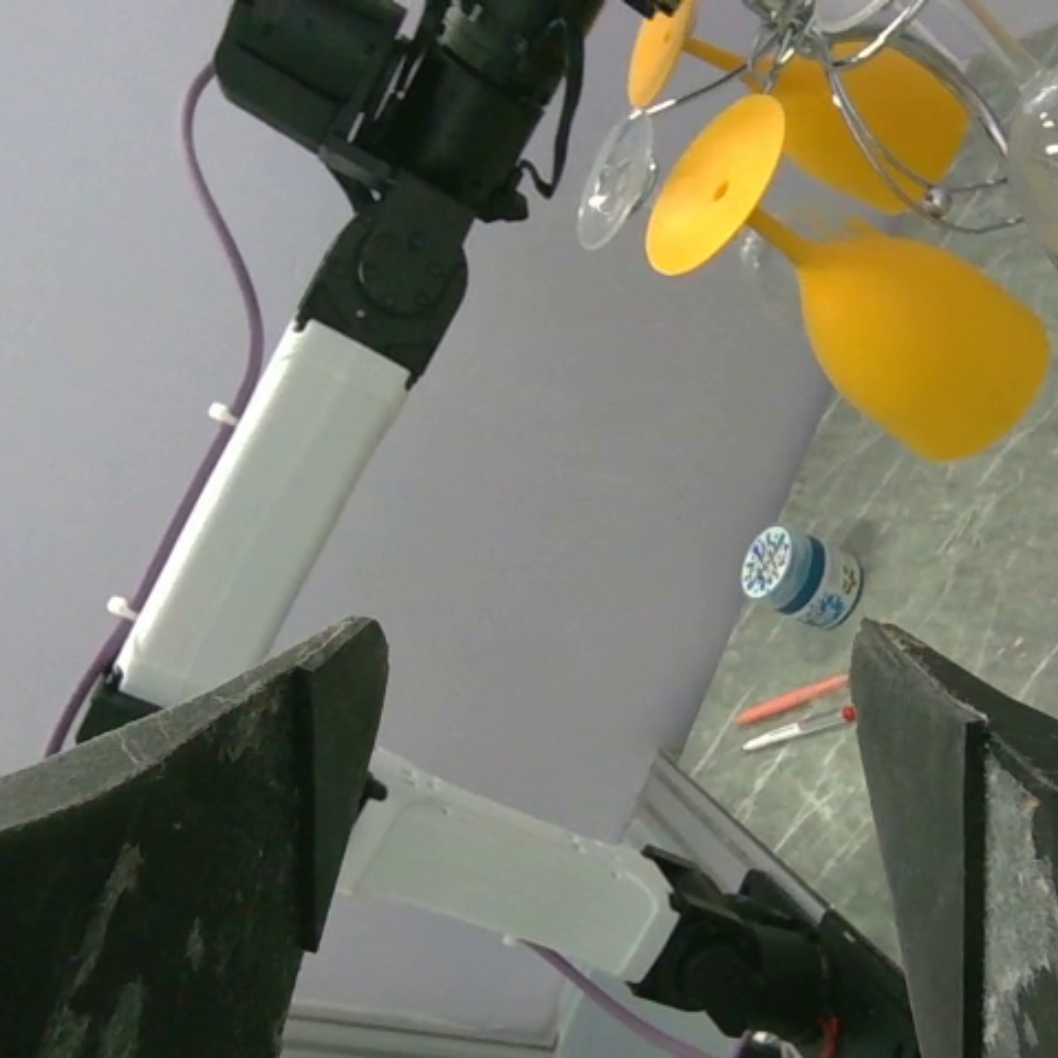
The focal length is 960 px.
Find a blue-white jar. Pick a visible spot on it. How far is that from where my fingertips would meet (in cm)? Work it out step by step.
Where the fingertips would meet: pixel (617, 645), depth ≈ 14.9 cm
Blue-white jar: pixel (803, 574), depth ≈ 71.2 cm
Forward = object depth − fingertip depth = 71.2 − 14.9 = 56.3 cm
Right of the fingertips ≈ 11.7 cm
Down from the fingertips ≈ 1.8 cm
Straight-line distance = √(forward² + right² + down²) = √(56.3² + 11.7² + 1.8²) = 57.5 cm
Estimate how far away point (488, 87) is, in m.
0.40
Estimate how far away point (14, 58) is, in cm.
62.1
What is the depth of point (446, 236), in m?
0.40
